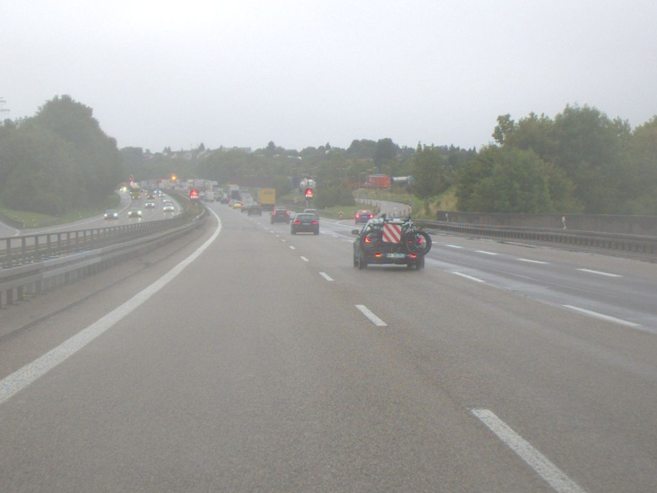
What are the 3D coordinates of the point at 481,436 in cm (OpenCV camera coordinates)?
(110, 135, 1366)

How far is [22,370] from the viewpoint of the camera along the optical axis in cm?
1943

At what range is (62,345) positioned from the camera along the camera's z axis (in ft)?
77.5

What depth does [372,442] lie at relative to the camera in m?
13.3

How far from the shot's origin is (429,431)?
14043 millimetres

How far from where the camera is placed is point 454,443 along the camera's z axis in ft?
44.0

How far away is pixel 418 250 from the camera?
168ft

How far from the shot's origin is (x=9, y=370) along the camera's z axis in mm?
19410

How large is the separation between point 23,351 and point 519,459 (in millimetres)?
11260

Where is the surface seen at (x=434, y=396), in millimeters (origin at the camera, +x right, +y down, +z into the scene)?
(933, 1312, 16798)

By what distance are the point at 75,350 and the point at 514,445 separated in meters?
10.2

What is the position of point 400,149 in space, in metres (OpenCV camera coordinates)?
(1.90, -2.55, 50.45)

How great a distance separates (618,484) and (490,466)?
2.99 ft

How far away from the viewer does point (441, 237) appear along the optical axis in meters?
51.0

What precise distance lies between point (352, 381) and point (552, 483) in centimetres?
700

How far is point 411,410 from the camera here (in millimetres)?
15571
